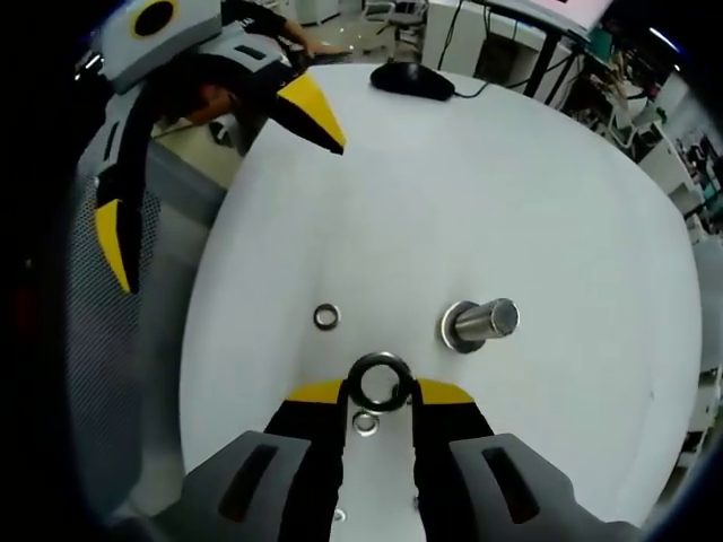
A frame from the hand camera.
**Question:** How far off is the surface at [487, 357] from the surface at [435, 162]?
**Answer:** About 177 mm.

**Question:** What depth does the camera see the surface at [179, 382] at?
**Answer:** About 163 mm.

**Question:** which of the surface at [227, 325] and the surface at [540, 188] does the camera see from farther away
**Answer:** The surface at [540, 188].

